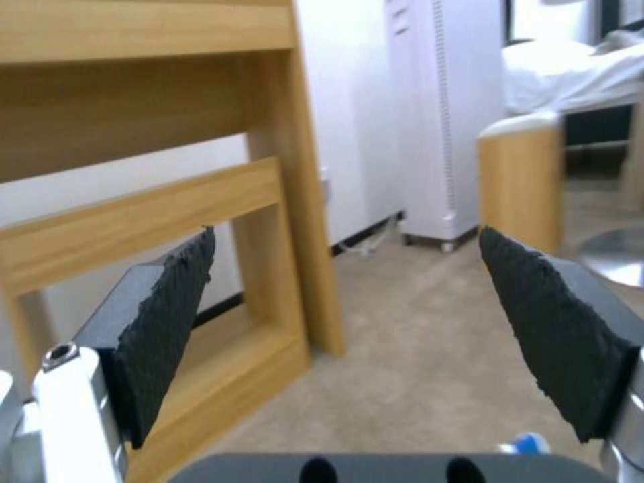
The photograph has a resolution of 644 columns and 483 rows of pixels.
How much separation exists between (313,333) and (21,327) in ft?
2.22

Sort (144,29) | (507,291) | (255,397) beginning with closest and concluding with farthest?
(507,291), (144,29), (255,397)

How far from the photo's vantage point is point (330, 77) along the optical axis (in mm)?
1676

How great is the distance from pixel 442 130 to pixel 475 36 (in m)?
0.29

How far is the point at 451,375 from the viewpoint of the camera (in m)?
0.81

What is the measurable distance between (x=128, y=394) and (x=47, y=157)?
99.2 cm

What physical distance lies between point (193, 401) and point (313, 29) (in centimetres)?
139.5

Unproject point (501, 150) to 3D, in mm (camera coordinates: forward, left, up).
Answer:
(1079, -593, 228)

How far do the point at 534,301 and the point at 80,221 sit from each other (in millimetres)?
718

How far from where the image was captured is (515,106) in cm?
209.4

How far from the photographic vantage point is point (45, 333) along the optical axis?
2.062 ft

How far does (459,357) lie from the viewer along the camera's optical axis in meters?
0.86

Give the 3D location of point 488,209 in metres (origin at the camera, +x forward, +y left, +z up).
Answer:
(1.149, -0.582, 0.085)

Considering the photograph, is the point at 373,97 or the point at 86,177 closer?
the point at 86,177

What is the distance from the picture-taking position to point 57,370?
73 millimetres

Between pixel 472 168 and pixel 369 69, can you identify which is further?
pixel 369 69

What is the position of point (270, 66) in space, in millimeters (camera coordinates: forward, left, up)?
(891, 147, 361)

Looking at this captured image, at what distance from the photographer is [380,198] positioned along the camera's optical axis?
193.0 cm

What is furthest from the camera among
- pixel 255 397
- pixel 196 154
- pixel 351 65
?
pixel 351 65

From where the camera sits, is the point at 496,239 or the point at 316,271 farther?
the point at 316,271

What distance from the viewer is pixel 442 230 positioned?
4.728ft

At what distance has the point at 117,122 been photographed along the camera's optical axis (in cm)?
87.8

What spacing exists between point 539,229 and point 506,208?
0.11 meters
